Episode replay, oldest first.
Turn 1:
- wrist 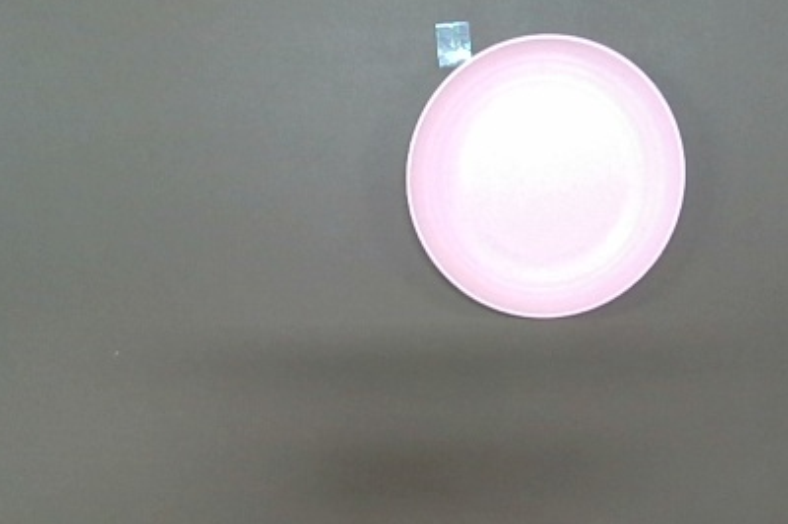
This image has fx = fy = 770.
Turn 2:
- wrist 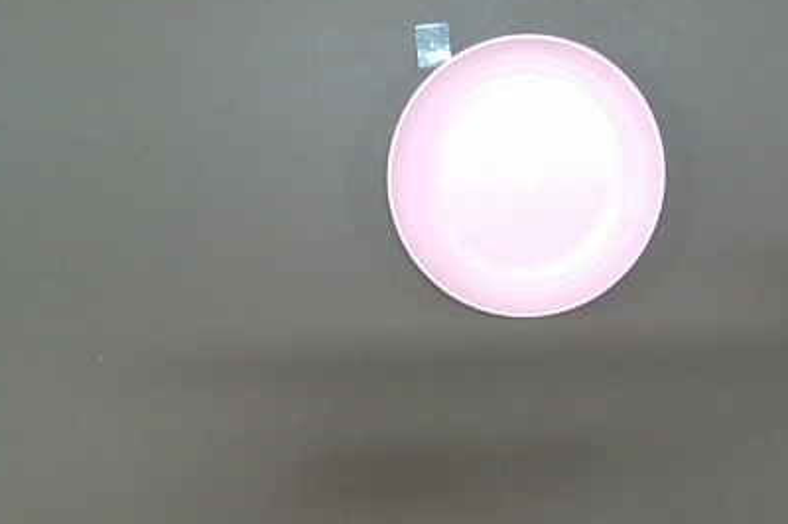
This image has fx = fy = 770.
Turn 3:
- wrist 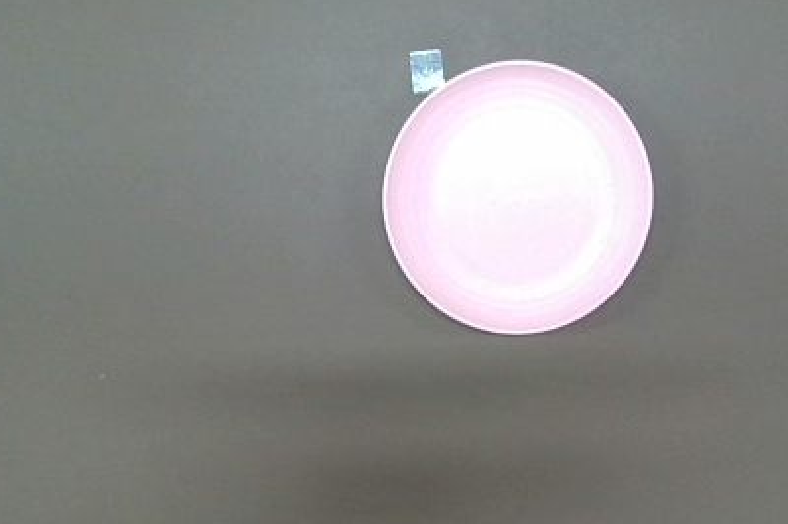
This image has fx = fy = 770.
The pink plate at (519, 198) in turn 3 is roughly 20.0 centimeters across.
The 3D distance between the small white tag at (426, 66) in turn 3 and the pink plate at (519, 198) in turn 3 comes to 11.9 centimeters.
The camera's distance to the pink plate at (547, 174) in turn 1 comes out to 55.8 centimeters.
